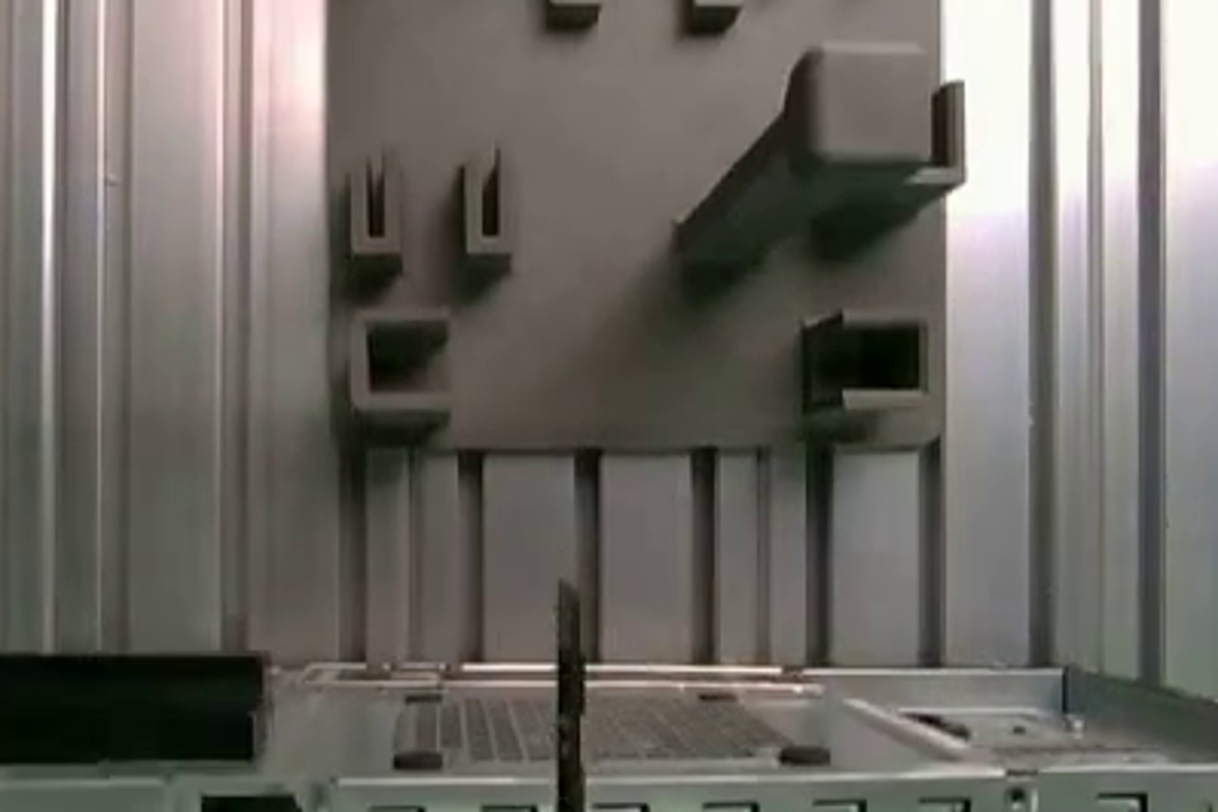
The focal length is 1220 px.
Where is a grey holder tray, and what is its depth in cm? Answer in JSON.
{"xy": [645, 120], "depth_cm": 40.5}
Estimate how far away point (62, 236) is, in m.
0.403
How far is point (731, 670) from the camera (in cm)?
40.2
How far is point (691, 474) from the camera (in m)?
0.413
